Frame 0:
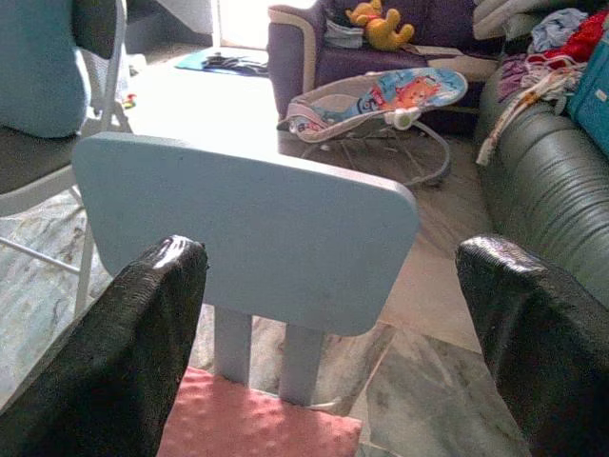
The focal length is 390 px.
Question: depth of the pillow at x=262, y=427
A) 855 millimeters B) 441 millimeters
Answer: B

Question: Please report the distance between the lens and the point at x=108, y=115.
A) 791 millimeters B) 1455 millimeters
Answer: A

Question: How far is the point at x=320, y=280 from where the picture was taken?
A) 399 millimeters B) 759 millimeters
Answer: A

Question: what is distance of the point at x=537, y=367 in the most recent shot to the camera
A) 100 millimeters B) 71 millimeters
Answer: B

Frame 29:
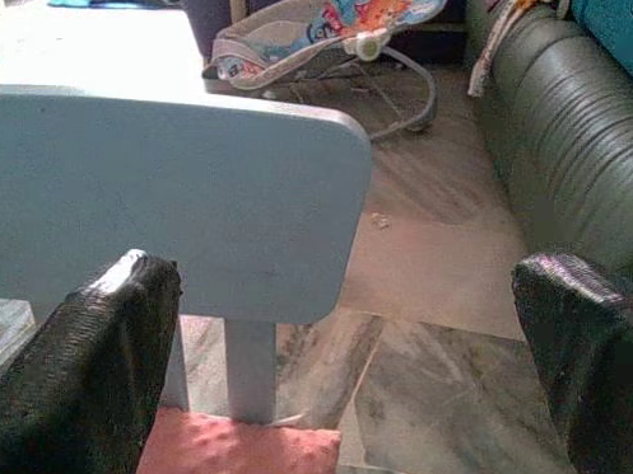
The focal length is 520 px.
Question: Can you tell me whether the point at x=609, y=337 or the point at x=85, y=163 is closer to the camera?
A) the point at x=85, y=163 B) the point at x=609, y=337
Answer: B

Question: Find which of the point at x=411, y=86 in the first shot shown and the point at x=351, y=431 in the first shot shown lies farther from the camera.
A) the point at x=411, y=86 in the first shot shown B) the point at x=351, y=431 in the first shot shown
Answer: A

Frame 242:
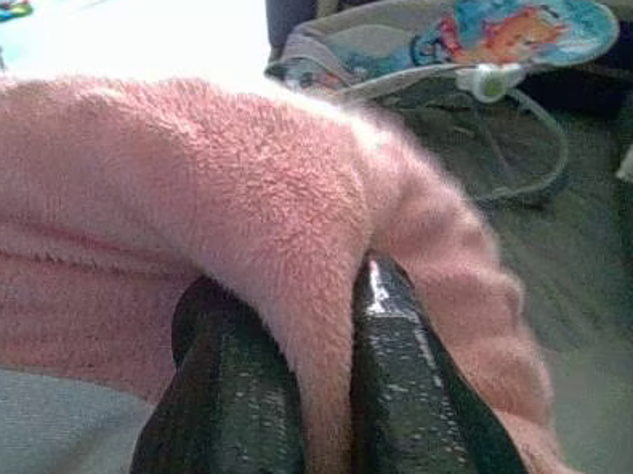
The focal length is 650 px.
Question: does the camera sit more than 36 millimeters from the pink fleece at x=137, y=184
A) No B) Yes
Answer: B

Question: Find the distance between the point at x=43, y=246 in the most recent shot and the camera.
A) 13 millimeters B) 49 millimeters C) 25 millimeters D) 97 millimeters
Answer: D

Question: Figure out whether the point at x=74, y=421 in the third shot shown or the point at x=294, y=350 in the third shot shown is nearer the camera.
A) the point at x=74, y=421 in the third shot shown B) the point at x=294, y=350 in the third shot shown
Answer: B

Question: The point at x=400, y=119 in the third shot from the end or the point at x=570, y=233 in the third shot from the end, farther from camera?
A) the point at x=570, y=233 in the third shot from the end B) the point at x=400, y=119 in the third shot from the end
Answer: B

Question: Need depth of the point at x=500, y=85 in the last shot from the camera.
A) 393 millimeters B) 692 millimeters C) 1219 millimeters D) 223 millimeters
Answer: C

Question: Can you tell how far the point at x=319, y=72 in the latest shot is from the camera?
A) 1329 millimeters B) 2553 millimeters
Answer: A

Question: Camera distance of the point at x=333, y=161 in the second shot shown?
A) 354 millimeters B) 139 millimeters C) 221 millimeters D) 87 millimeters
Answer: A

